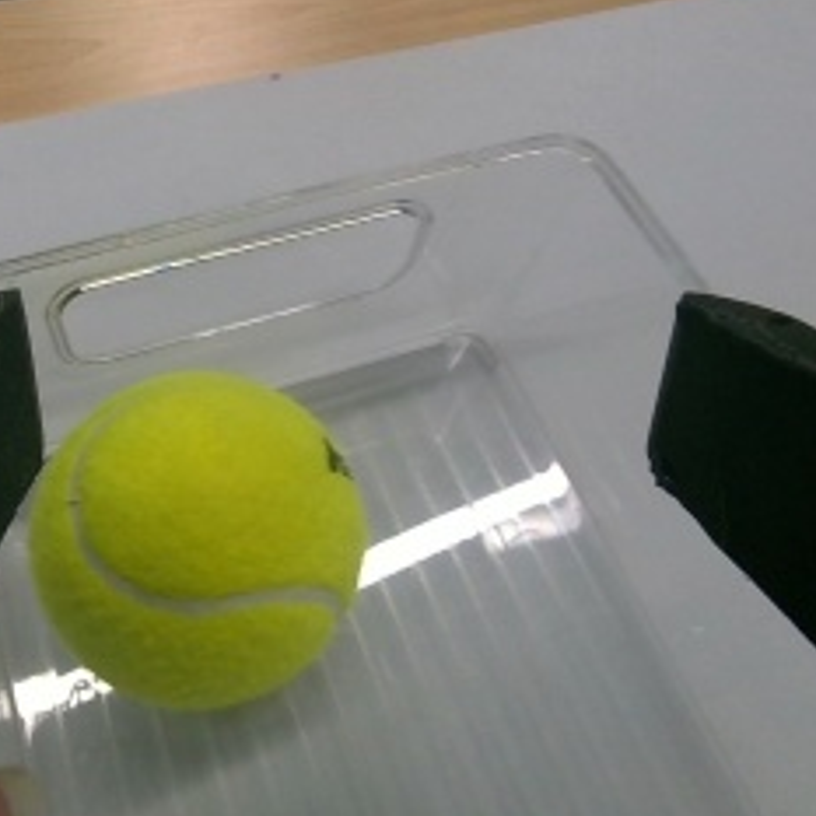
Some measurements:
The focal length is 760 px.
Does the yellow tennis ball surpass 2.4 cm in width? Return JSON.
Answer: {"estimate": true}
